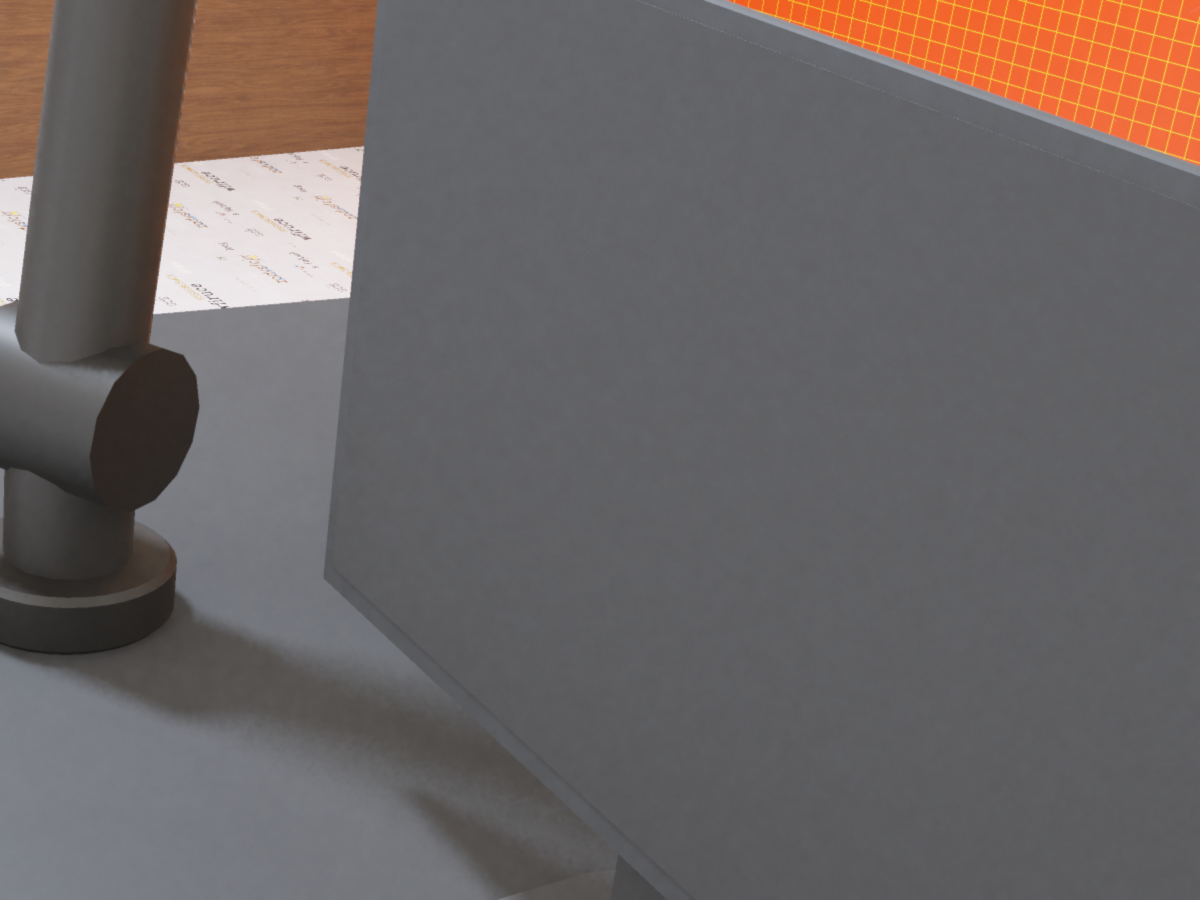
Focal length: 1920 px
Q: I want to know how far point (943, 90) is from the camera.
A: 58.2 cm
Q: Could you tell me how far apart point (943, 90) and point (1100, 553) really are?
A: 14.7 cm
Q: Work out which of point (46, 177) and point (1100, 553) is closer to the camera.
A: point (1100, 553)
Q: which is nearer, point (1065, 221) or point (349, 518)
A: point (1065, 221)
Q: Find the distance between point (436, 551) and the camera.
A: 86.2 cm
